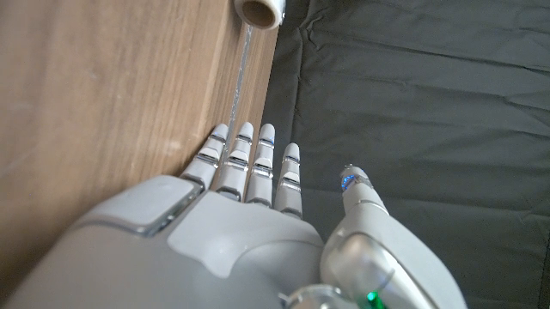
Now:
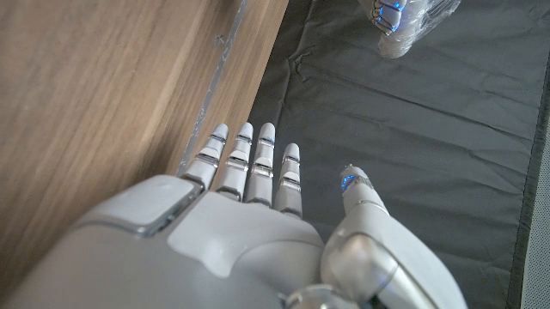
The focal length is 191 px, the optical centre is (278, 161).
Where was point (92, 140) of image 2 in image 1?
[166, 129]
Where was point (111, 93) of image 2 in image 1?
[175, 76]
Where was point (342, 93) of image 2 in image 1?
[361, 56]
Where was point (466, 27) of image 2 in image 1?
out of view
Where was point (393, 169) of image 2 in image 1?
[421, 129]
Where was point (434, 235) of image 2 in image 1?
[469, 191]
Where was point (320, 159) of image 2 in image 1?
[345, 129]
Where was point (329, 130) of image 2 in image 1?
[351, 97]
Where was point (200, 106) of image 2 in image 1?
[235, 86]
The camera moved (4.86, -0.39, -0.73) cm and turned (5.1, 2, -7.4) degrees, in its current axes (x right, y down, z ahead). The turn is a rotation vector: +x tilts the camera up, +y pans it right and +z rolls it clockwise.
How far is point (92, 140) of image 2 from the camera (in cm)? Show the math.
Match in image 1: (166, 129)
Lens distortion: small
Without the rotation = (166, 129) rotated by (-5.1, -2, 7.4) degrees = (163, 131)
Disparity in x = 163 − 92 = 71 px
Pixels from centre = 163 − 278 = -115 px
Depth = (focal length × move right − pixels from centre × move ahead) / disparity = (191 × 4.86 − (-115) × (-0.73)) / 71 = (928.26 − 83.95) / 71 = 844.31 / 71 = 11.9 cm
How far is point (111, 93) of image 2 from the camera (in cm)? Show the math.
Match in image 1: (175, 76)
Lens distortion: small, but non-square pixels can throw off triangulation
Estimated depth ≈ 12.3 cm
